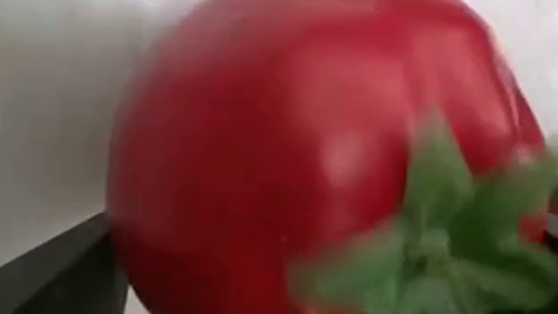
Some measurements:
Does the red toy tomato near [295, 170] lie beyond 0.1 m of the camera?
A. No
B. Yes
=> A.
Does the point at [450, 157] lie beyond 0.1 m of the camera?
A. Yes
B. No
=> B.
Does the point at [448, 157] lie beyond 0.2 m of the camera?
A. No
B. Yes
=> A.
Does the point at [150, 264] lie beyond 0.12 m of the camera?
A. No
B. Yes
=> A.
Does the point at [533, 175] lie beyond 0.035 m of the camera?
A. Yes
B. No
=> A.
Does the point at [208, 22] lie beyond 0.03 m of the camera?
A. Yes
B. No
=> A.
